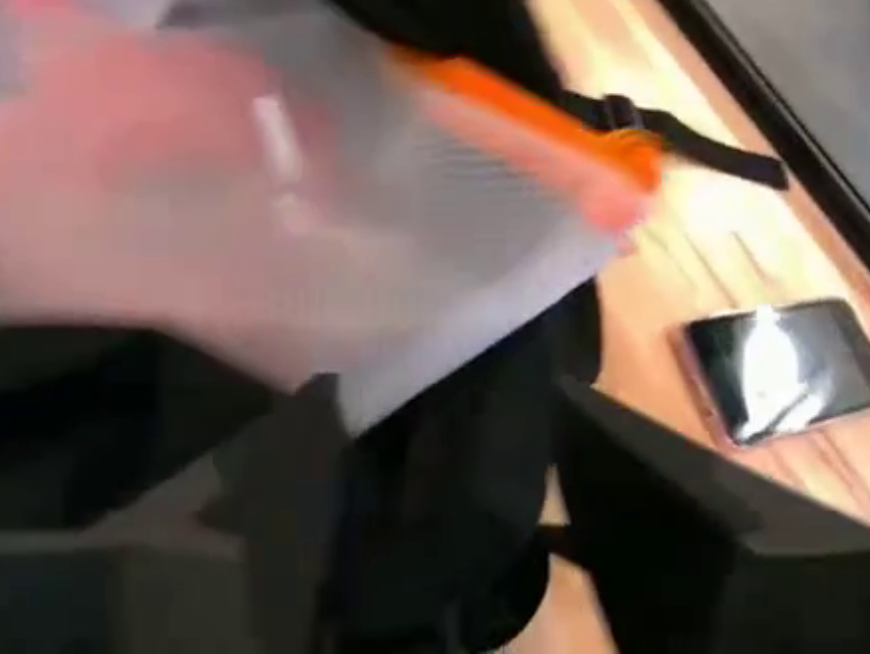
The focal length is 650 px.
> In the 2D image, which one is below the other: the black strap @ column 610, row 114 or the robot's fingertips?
The robot's fingertips
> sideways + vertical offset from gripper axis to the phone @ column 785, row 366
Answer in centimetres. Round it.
Right 22 cm; down 11 cm
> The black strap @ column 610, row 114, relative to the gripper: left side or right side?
Right
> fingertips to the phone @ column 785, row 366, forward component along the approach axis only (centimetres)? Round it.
24 cm
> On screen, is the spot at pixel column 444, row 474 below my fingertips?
Yes
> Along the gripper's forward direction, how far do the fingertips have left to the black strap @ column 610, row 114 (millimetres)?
338 mm
